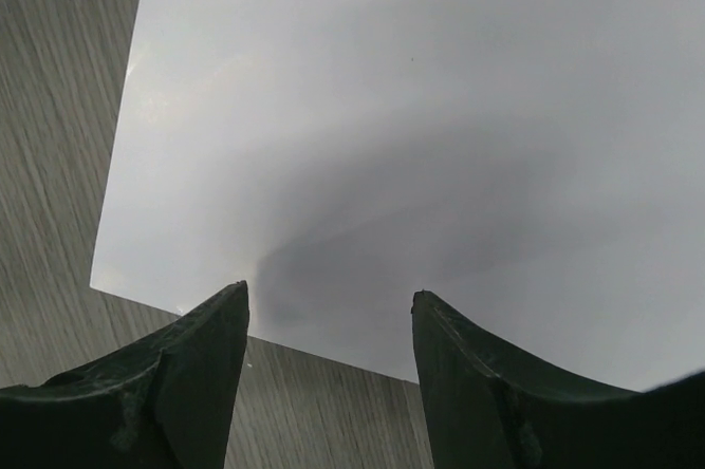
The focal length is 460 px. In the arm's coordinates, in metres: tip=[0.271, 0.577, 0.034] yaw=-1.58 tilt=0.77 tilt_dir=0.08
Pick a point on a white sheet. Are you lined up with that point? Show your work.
White sheet: at (502, 148)
Spot straight below the gripper: (330, 288)
Error right in the picture ≈ 0.057 m
Error up in the picture ≈ 0.049 m
Picture right, in the arm's axes = (cos(yaw), sin(yaw)) = (cos(-1.58), sin(-1.58)) = (-0.009, -1.000)
Picture up, in the arm's axes = (-sin(yaw), cos(yaw)) = (1.000, -0.009)
Move = error right × picture right + error up × picture up = 0.057 × (-0.009, -1.000) + 0.049 × (1.000, -0.009) = (0.048, -0.057) m
Goal = tip + move = (0.271, 0.577) + (0.048, -0.057) = (0.319, 0.520) m
Length of the move = √(0.048² + (-0.057)²) = 0.075 m
Lined up (within 0.02 m)? 0.075 ≥ 0.02, so no
